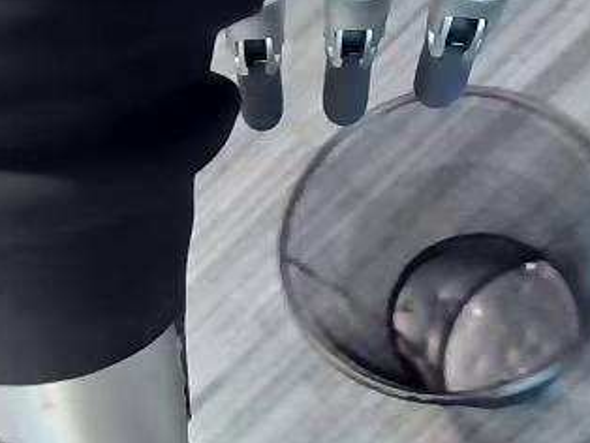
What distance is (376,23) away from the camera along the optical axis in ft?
0.585

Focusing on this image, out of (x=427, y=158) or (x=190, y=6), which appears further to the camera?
(x=427, y=158)

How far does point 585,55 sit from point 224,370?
0.514m

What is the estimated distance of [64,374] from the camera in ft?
0.530

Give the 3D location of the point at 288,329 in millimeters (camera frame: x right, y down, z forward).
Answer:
(-8, 119, 624)

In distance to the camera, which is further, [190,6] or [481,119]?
[481,119]

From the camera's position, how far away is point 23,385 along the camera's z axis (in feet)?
0.531

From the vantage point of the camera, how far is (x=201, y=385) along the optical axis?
24.82 inches

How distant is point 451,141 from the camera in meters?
0.615

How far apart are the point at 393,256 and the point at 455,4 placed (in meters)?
0.476

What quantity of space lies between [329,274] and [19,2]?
1.795 ft

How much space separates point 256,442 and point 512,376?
26.1cm

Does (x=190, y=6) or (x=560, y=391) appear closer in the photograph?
(x=190, y=6)

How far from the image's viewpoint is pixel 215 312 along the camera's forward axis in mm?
658

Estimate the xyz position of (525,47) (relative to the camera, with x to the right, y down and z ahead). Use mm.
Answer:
(254, -193, 646)

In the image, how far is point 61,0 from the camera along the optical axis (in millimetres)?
72

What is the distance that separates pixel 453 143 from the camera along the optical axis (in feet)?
2.016
